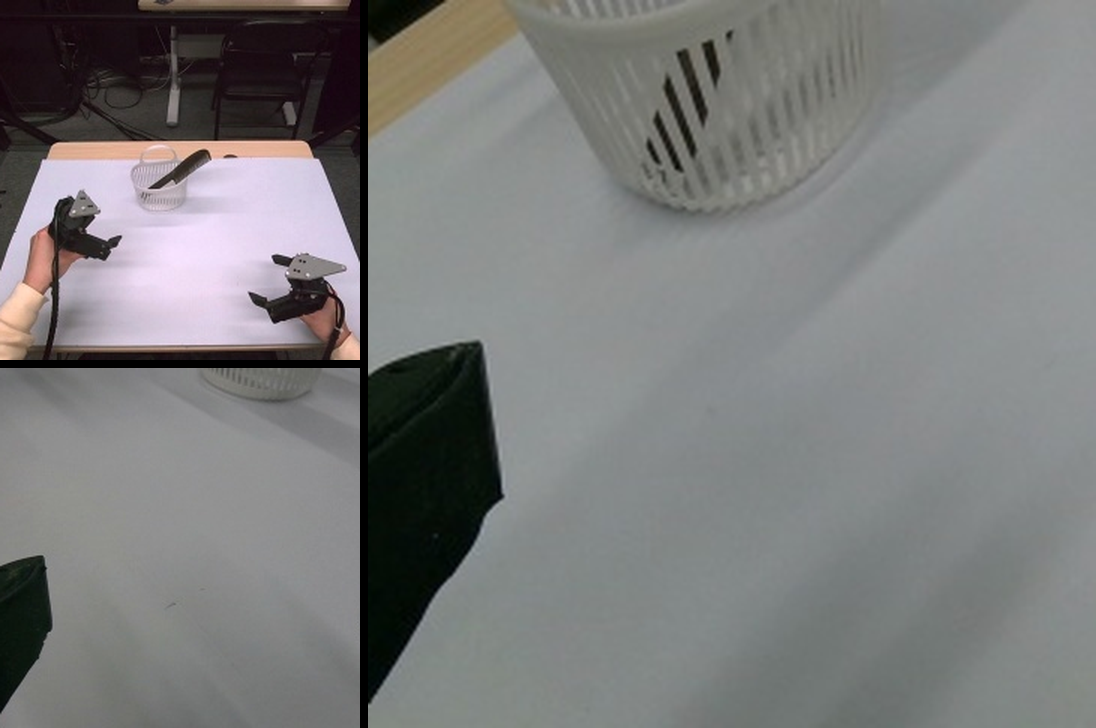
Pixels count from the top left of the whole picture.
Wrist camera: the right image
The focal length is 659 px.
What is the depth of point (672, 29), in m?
0.178
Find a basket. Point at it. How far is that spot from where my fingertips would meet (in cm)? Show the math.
Where the fingertips would meet: at (831, 403), depth ≈ 11.2 cm
Basket: at (721, 95), depth ≈ 20.1 cm
Ahead = object depth - fingertip depth = 20.1 - 11.2 = 8.9 cm
Right of the fingertips ≈ -2.5 cm
Down from the fingertips ≈ -8.9 cm
Total distance = √(ahead² + right² + down²) = √(8.9² + (-2.5)² + (-8.9)²) = 12.8 cm
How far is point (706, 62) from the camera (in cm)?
18.8
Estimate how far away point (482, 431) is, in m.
0.087
